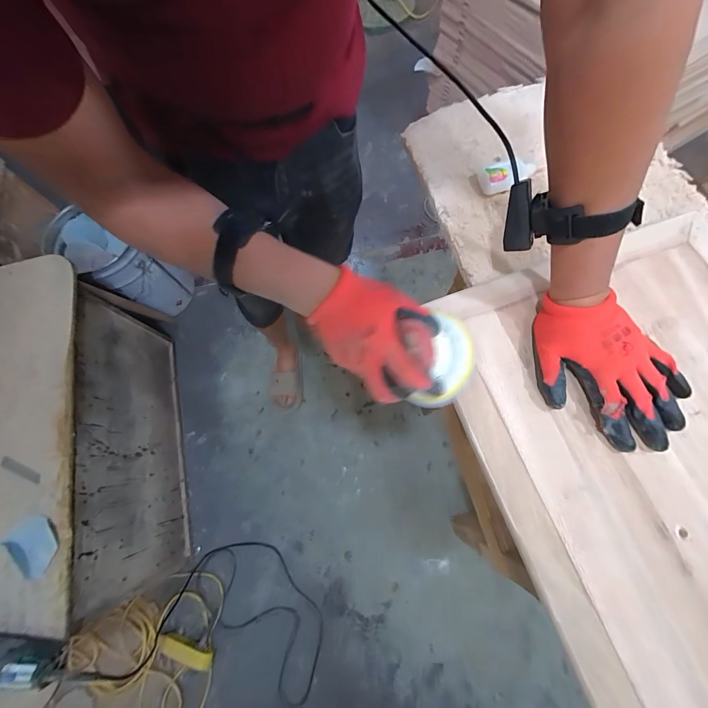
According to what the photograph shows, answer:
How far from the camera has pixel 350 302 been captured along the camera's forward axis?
30.2cm

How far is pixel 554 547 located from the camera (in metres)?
0.308

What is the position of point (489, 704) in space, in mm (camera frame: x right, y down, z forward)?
(376, 970, 845)

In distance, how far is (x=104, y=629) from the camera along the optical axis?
3.029 feet

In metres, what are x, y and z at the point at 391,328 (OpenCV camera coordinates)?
(0.038, -0.025, 0.305)

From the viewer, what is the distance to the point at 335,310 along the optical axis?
304 mm

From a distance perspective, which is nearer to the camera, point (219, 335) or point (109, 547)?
point (109, 547)

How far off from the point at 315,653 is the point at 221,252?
1137 millimetres

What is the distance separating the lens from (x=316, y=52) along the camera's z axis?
31.9cm

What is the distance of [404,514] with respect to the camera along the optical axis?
100.2 cm

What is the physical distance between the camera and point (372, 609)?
0.911 metres

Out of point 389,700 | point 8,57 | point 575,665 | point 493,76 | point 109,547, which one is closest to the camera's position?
point 8,57

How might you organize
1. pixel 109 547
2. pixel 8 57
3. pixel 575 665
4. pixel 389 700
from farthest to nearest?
1. pixel 389 700
2. pixel 109 547
3. pixel 575 665
4. pixel 8 57

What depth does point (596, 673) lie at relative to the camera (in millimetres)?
278

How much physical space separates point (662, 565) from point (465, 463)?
0.408 metres

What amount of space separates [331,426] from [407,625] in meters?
0.622

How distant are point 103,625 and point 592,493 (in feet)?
4.437

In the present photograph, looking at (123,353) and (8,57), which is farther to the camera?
(123,353)

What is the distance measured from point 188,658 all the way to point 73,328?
964 mm

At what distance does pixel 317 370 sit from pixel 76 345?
681 mm

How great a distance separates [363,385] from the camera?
44.44 inches

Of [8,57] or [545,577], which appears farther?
[545,577]

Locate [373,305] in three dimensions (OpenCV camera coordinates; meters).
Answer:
(0.020, -0.049, 0.308)
